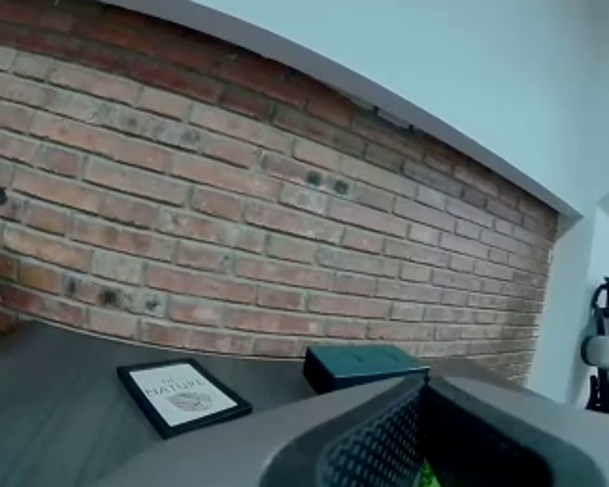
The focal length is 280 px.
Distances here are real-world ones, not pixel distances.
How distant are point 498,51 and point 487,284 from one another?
0.80 metres

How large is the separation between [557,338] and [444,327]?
24.80 inches

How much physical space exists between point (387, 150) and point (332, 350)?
0.53 meters

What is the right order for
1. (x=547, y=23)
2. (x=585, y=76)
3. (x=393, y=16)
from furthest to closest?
(x=585, y=76), (x=547, y=23), (x=393, y=16)

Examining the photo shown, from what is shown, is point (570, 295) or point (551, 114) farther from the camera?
point (570, 295)

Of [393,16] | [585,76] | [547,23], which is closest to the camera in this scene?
[393,16]

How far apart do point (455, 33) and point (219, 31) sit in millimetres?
596

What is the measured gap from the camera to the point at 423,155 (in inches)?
29.64

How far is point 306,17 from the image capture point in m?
0.52

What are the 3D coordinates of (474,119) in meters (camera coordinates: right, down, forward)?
(0.433, -0.348, 0.637)

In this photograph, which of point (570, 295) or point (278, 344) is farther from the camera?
point (570, 295)

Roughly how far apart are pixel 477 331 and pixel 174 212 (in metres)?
0.97

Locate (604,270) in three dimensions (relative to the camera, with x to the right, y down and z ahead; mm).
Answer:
(1308, 134, 796)

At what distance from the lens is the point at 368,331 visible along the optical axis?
744 millimetres

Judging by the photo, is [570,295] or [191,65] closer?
[191,65]

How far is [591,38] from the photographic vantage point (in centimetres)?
81.0

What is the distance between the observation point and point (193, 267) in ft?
2.10

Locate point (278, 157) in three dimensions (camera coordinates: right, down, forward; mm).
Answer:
(-65, -193, 666)

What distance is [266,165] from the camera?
0.66 meters

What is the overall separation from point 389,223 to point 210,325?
0.50 m

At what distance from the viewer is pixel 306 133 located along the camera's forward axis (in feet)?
2.21

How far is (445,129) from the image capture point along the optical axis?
25.32 inches

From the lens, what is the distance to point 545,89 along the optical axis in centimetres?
71.4
